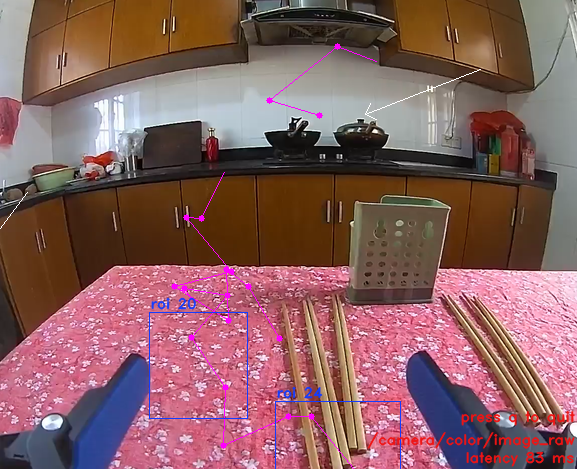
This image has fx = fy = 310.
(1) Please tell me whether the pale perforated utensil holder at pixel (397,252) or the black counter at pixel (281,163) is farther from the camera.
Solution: the black counter
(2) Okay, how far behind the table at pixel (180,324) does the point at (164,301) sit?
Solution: roughly 6.1 centimetres
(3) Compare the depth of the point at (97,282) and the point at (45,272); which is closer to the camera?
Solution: the point at (97,282)
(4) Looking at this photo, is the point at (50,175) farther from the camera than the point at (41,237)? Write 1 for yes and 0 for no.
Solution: 1
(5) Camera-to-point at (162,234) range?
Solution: roughly 158.3 centimetres
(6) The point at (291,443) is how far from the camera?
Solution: roughly 20.2 centimetres
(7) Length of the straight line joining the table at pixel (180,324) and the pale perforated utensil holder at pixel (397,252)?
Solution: roughly 31.0 centimetres
